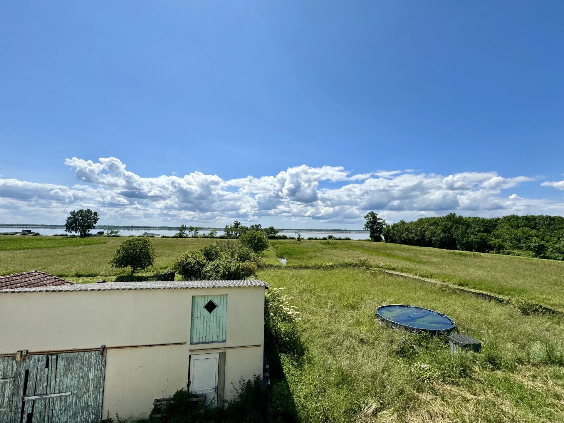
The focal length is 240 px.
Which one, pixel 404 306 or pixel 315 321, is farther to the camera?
pixel 404 306

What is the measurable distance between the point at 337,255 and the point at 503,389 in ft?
123

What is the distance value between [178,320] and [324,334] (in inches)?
299

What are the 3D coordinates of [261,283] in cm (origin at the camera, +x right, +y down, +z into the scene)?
(-74, 261, 856)

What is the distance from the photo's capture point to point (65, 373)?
6941mm

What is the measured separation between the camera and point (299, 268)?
3188 cm

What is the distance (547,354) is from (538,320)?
17.7 feet

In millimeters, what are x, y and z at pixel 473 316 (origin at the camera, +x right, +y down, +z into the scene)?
(11801, 6466, 14516)

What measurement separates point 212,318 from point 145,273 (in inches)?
1030

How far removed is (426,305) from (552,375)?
8.15m

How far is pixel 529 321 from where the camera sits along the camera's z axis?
1363 cm

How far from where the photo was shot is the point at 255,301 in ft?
26.8

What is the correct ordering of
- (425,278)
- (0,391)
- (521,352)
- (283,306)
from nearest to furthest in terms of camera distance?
(0,391)
(521,352)
(283,306)
(425,278)

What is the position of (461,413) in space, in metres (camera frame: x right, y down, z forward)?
(5.43, 6.12, 7.14)

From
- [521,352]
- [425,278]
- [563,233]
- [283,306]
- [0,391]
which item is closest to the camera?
[0,391]

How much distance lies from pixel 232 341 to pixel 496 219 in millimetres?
91712

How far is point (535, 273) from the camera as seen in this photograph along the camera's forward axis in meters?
28.5

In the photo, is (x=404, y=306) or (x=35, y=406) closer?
(x=35, y=406)

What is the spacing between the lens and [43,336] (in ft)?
22.4

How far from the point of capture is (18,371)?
669cm

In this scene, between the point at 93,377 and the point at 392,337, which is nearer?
the point at 93,377

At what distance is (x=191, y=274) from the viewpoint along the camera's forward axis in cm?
1848

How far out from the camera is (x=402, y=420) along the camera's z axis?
7039 mm
